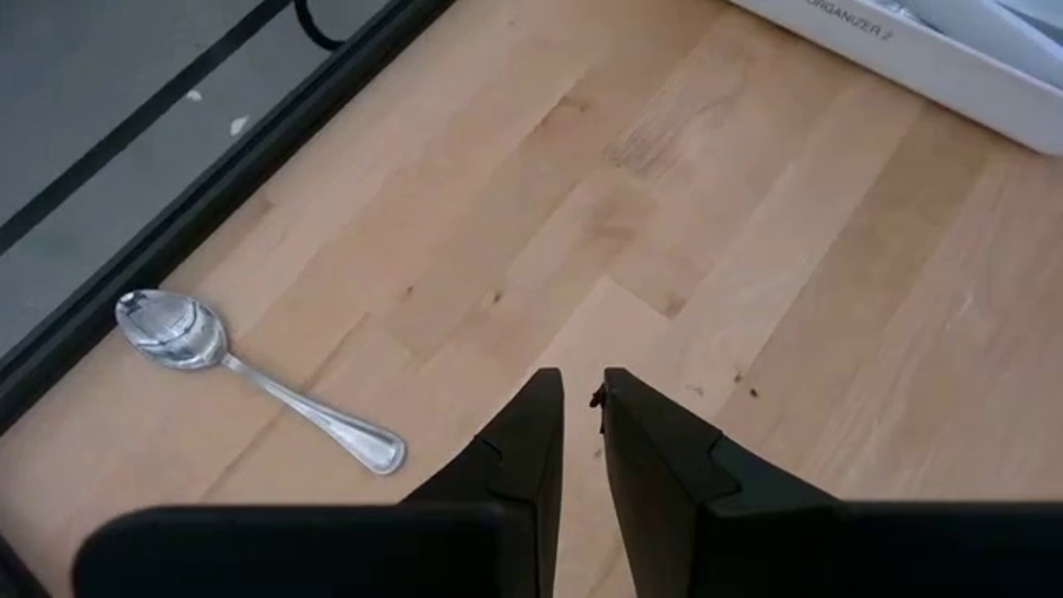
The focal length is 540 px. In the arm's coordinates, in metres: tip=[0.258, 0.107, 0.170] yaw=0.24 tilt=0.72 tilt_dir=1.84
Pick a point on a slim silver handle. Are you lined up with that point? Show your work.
Slim silver handle: at (371, 442)
Where the gripper would land if it went straight down: (565, 466)
Gap right in the picture: about -0.103 m
Gap up in the picture: about 0.012 m
Picture right, in the arm's axes = (cos(yaw), sin(yaw)) = (cos(0.24), sin(0.24)) = (0.971, 0.238)
Picture up, in the arm's axes = (-sin(yaw), cos(yaw)) = (-0.238, 0.971)
Move = gap right * picture right + gap up * picture up = -0.103 * (0.971, 0.238) + 0.012 * (-0.238, 0.971) = (-0.103, -0.013) m
New position = tip + move = (0.258, 0.107) + (-0.103, -0.013) = (0.155, 0.094) m
Distance to move = sqrt((-0.103)^2 + (-0.013)^2) = 0.104 m
Lined up (within 0.02 m)? 0.104 >= 0.02, so no
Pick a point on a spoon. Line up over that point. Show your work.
Spoon: at (171, 326)
Where the gripper would land if it went straight down: (565, 466)
Gap right in the picture: about -0.211 m
Gap up in the picture: about 0.070 m
Picture right, in the arm's axes = (cos(yaw), sin(yaw)) = (cos(0.24), sin(0.24)) = (0.971, 0.238)
Picture up, in the arm's axes = (-sin(yaw), cos(yaw)) = (-0.238, 0.971)
Move = gap right * picture right + gap up * picture up = -0.211 * (0.971, 0.238) + 0.070 * (-0.238, 0.971) = (-0.222, 0.018) m
New position = tip + move = (0.258, 0.107) + (-0.222, 0.018) = (0.036, 0.125) m
Distance to move = sqrt((-0.222)^2 + 0.018^2) = 0.223 m
Already lined up (within 0.02 m)? 0.223 >= 0.02, so no
